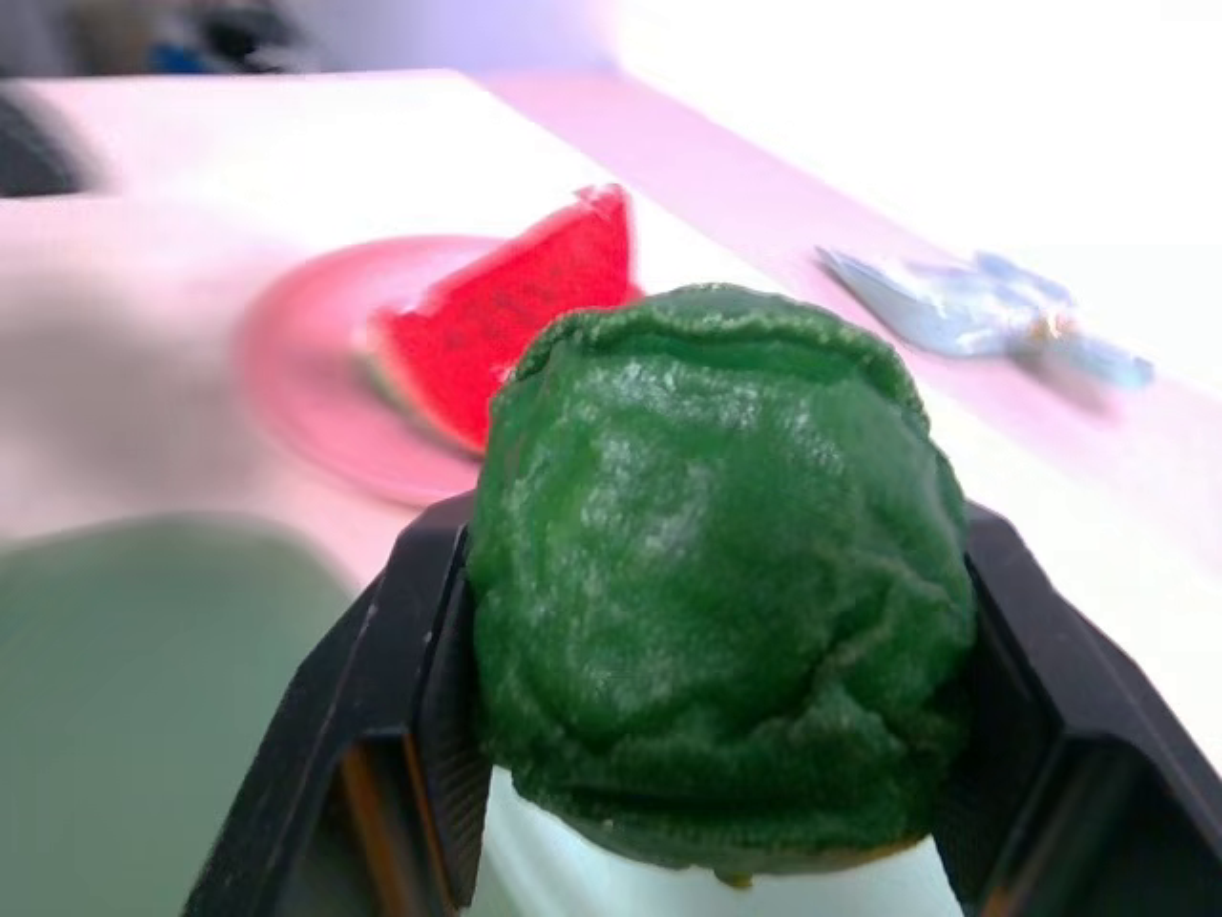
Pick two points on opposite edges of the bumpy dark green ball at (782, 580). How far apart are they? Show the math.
Real size ~ 4.4 cm
Edges: (474, 602), (966, 567)
Size in the image = sqrt((966 - 474)**2 + (602 - 567)**2) = 493 px
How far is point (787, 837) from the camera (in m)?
0.06
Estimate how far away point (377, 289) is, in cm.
39.1
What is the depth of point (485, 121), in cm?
64.9
